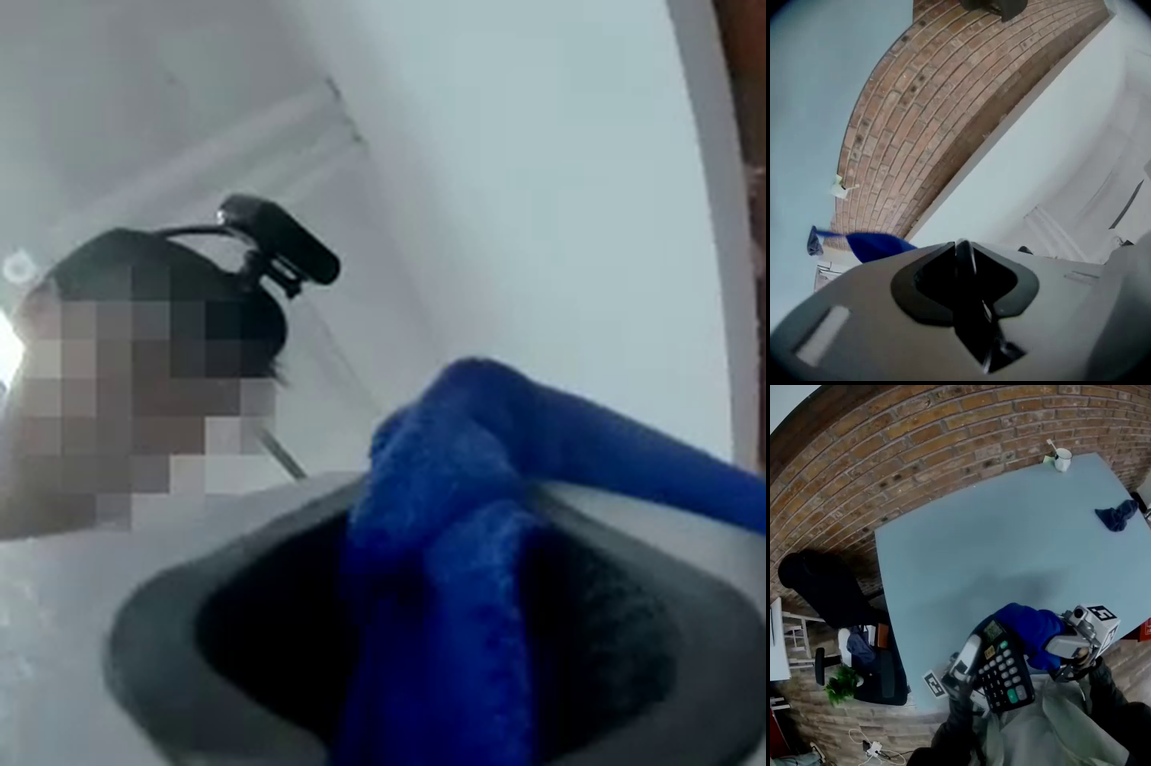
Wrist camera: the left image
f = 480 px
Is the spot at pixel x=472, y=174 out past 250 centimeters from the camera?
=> nope
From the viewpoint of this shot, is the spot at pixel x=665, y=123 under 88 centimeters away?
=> yep
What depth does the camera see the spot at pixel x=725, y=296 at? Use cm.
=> approximately 61 centimeters
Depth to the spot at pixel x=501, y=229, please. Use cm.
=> approximately 107 centimeters
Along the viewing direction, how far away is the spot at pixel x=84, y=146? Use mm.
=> approximately 1503 millimeters
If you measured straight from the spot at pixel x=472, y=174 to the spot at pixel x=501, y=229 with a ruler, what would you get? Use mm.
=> approximately 147 millimeters
